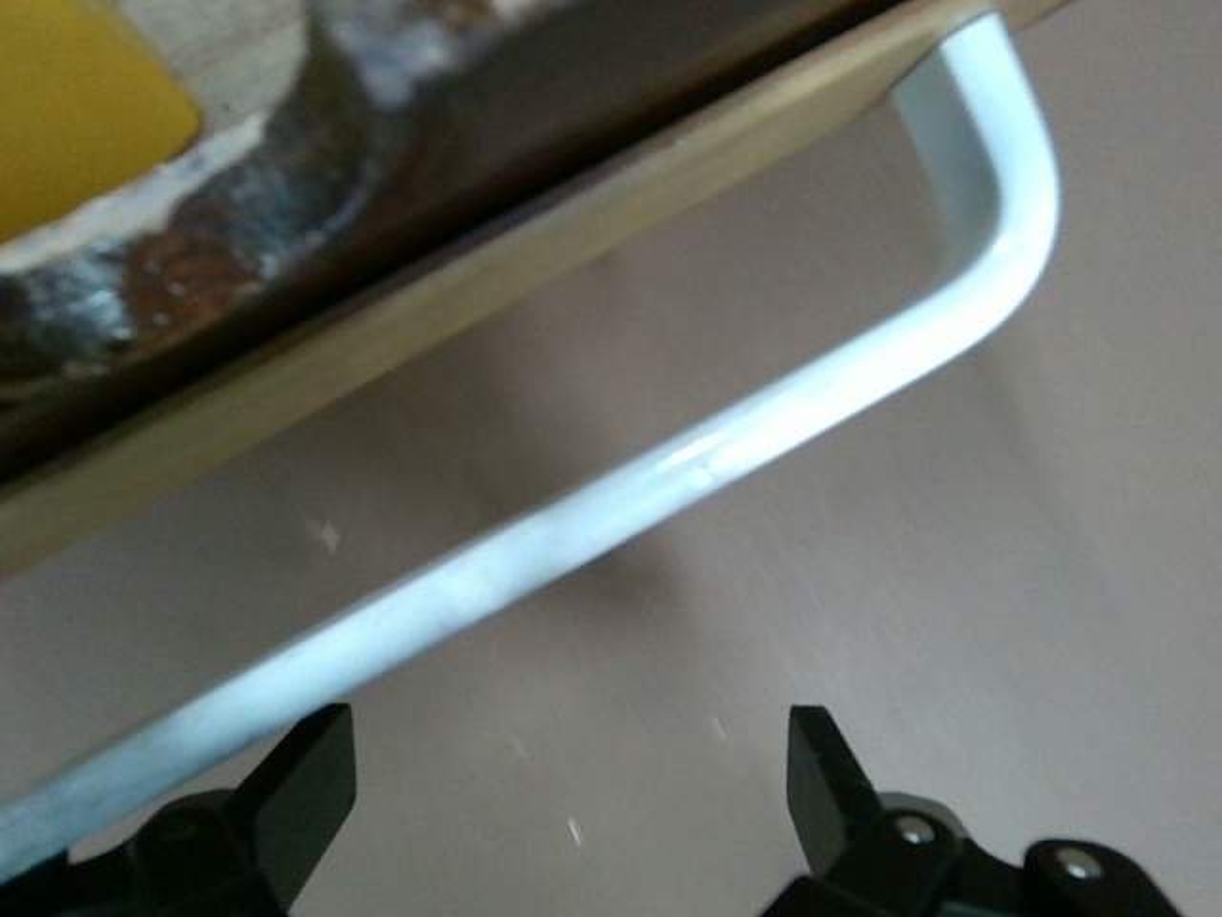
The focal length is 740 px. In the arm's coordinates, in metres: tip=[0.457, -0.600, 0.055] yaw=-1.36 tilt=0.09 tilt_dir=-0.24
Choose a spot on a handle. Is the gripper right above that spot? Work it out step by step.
Handle: pixel (965, 104)
Going straight down, the gripper lands at: (575, 668)
Error right in the image: about 0.061 m
Error up in the image: about 0.114 m
Image right, in the arm's axes = (cos(yaw), sin(yaw)) = (cos(-1.36), sin(-1.36)) = (0.209, -0.978)
Image up, in the arm's axes = (-sin(yaw), cos(yaw)) = (0.978, 0.209)
Move = error right * image right + error up * image up = 0.061 * (0.209, -0.978) + 0.114 * (0.978, 0.209) = (0.124, -0.036) m
New position = tip + move = (0.457, -0.600) + (0.124, -0.036) = (0.581, -0.636) m
Distance to move = sqrt(0.124^2 + (-0.036)^2) = 0.129 m
Lined up (within 0.02 m)? 0.129 >= 0.02, so no
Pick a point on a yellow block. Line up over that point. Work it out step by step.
Yellow block: pixel (96, 109)
Going straight down, the gripper lands at: (575, 668)
Error right in the image: about -0.093 m
Error up in the image: about 0.135 m
Image right, in the arm's axes = (cos(yaw), sin(yaw)) = (cos(-1.36), sin(-1.36)) = (0.209, -0.978)
Image up, in the arm's axes = (-sin(yaw), cos(yaw)) = (0.978, 0.209)
Move = error right * image right + error up * image up = -0.093 * (0.209, -0.978) + 0.135 * (0.978, 0.209) = (0.113, 0.119) m
New position = tip + move = (0.457, -0.600) + (0.113, 0.119) = (0.570, -0.481) m
Distance to move = sqrt(0.113^2 + 0.119^2) = 0.164 m
Lined up to begin with (within 0.02 m)? 0.164 >= 0.02, so no
